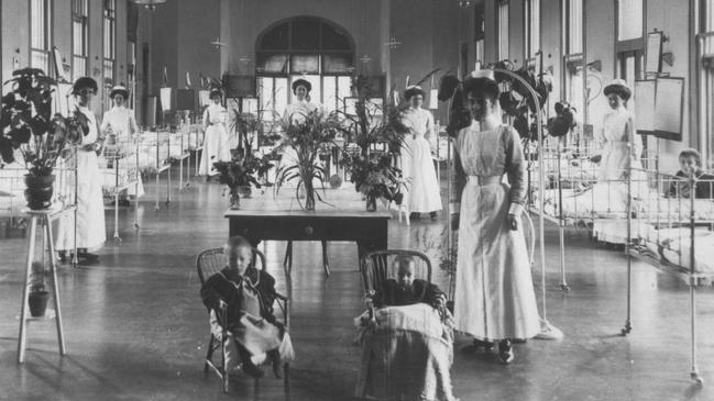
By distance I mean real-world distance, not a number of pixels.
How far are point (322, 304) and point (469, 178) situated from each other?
72.6 inches

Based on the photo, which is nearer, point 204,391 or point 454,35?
point 204,391

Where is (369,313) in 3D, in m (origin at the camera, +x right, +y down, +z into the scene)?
(0.06, 0.54, 4.33)

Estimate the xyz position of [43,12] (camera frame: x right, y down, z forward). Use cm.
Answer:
(-588, -353, 1691)

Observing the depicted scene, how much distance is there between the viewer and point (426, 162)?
36.6 ft

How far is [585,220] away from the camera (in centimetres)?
813

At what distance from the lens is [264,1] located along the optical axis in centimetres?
2650

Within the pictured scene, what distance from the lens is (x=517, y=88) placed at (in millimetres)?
6133

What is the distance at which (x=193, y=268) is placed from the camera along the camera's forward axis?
8.05 metres

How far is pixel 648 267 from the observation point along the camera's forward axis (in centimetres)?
817

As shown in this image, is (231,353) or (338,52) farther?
(338,52)

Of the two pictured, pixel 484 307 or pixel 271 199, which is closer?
pixel 484 307

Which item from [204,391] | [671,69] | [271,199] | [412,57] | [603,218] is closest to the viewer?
[204,391]

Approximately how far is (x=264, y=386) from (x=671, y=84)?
6.26m

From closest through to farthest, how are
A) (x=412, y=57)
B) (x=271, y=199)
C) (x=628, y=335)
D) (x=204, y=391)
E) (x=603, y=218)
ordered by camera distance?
(x=204, y=391) → (x=628, y=335) → (x=271, y=199) → (x=603, y=218) → (x=412, y=57)

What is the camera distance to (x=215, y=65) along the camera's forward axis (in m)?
24.6

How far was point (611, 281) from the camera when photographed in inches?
295

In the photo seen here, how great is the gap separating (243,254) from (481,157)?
4.73 ft

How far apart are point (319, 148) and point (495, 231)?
168cm

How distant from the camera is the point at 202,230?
412 inches

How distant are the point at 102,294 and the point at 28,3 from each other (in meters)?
10.1

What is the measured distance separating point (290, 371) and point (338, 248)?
437 centimetres

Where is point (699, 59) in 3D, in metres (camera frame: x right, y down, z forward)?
(3.95, -1.62, 10.41)
